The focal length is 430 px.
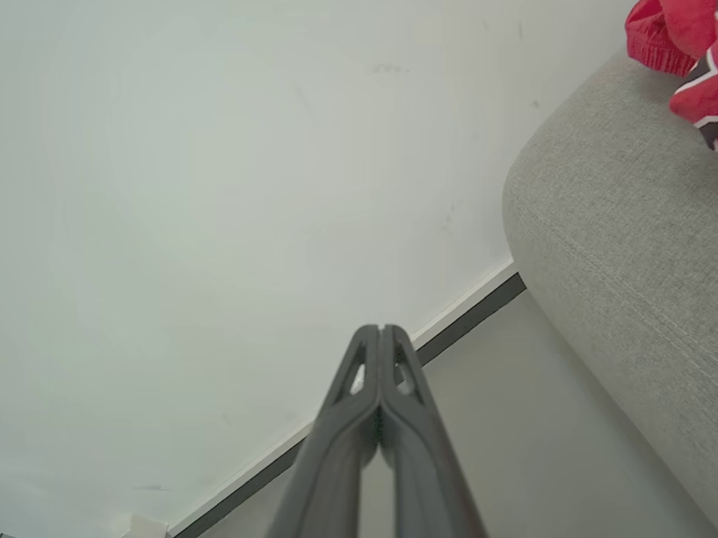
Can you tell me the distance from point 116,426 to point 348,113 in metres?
0.723

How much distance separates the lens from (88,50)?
0.541 meters

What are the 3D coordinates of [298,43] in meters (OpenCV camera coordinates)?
(-0.074, -0.277, 0.556)

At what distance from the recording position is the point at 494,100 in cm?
60.3

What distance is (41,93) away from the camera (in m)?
0.558

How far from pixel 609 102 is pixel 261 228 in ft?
1.585

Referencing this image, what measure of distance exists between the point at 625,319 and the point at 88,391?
864mm

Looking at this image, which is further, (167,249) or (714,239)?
(167,249)

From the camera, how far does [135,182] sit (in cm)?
61.6

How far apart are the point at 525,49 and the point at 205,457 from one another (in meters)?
0.930

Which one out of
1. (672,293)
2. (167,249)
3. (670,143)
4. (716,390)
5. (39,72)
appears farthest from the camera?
(167,249)

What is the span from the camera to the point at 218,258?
0.680 metres

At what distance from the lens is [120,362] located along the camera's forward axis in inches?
29.68

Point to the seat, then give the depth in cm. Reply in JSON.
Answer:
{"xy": [666, 294], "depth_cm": 21.1}

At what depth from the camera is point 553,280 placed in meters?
0.323

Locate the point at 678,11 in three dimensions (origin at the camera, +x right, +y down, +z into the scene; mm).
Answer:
(155, -126, 204)

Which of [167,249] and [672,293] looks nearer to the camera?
[672,293]

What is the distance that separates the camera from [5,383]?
75.2 cm
